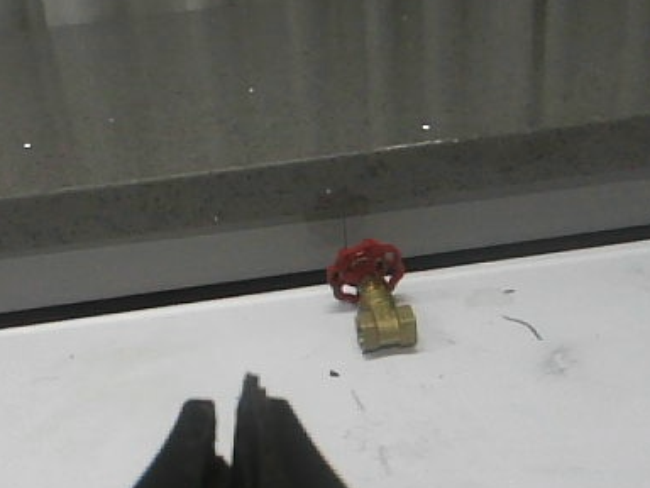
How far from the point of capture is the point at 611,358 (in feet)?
1.610

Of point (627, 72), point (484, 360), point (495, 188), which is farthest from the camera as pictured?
point (627, 72)

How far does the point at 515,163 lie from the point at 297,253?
15.9 centimetres

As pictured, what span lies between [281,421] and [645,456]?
356 mm

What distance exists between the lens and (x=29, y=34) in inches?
42.46

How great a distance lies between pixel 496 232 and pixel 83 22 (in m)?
0.730

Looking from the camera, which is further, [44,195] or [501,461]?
[44,195]

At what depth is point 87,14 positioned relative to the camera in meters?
1.105

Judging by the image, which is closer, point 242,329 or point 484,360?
point 484,360

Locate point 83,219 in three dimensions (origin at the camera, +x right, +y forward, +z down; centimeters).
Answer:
(-16.2, 54.7, -1.7)

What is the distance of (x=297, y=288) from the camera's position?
58.9 centimetres

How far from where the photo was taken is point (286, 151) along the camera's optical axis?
1.873 ft

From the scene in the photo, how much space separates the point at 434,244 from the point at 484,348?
119 mm

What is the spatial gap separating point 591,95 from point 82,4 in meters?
0.729

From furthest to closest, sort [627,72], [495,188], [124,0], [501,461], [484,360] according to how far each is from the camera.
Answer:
[124,0] → [627,72] → [495,188] → [484,360] → [501,461]

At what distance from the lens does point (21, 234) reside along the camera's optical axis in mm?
544

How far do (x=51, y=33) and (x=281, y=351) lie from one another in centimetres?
73.5

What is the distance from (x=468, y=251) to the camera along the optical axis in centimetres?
61.4

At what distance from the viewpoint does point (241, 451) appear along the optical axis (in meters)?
0.116

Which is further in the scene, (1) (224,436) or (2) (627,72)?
(2) (627,72)

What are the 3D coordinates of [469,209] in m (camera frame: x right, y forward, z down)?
(0.100, 0.597, -0.024)

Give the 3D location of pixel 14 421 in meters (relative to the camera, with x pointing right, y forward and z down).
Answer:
(-0.180, 0.466, 0.103)

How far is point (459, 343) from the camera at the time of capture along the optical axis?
0.515 metres
